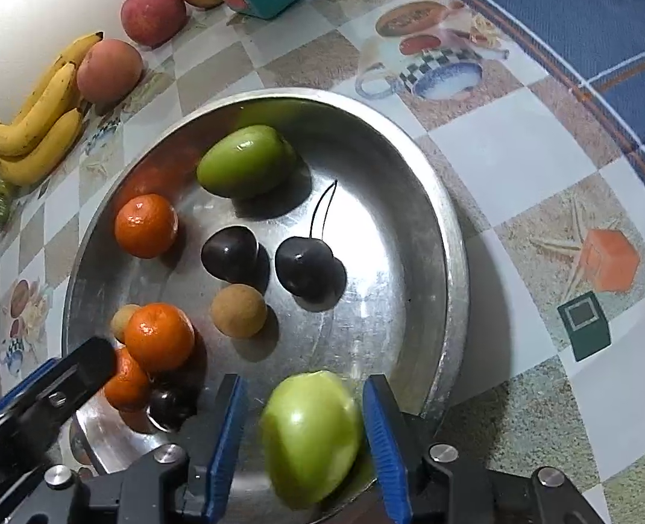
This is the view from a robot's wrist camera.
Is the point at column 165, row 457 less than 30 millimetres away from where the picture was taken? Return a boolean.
False
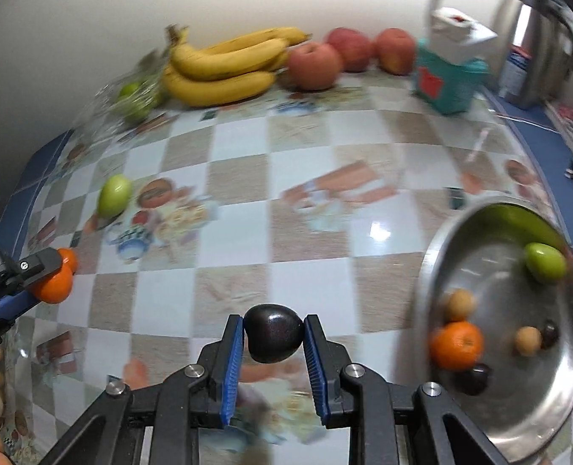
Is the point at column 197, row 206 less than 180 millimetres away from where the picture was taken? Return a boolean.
False
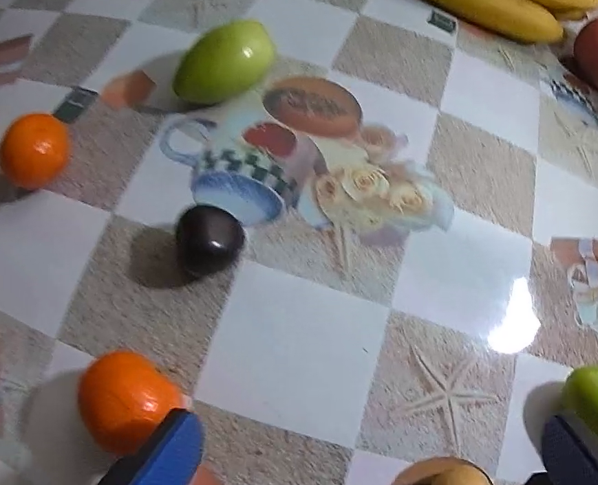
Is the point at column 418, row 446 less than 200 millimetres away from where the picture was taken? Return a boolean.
True
